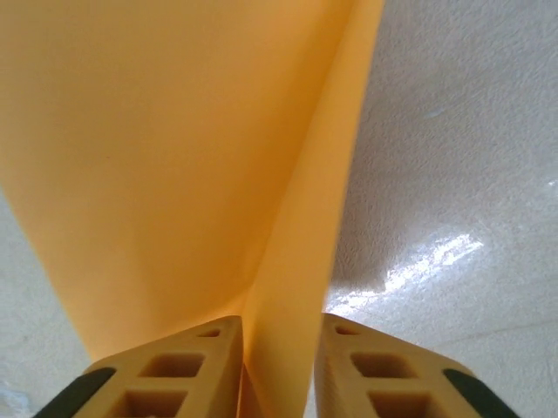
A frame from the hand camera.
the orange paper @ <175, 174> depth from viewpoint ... 98 millimetres
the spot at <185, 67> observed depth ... 86 millimetres
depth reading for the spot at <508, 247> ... 93 millimetres
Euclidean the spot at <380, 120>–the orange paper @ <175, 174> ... 58 millimetres
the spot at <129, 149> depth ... 97 millimetres
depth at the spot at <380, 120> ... 87 millimetres
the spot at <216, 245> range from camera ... 104 millimetres
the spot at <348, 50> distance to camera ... 80 millimetres
